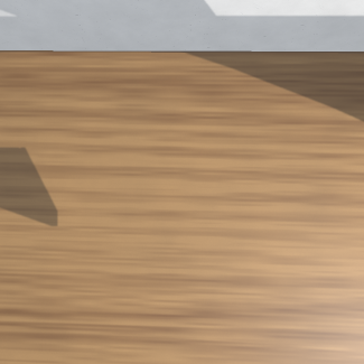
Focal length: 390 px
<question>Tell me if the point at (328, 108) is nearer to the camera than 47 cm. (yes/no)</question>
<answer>yes</answer>
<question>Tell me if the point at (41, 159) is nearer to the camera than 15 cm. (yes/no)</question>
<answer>no</answer>
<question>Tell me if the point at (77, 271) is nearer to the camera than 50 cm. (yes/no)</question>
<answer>yes</answer>
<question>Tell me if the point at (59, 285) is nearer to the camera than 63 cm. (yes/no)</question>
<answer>yes</answer>
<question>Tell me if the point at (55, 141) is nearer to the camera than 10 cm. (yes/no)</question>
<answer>no</answer>
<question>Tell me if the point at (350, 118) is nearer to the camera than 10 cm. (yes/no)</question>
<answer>no</answer>
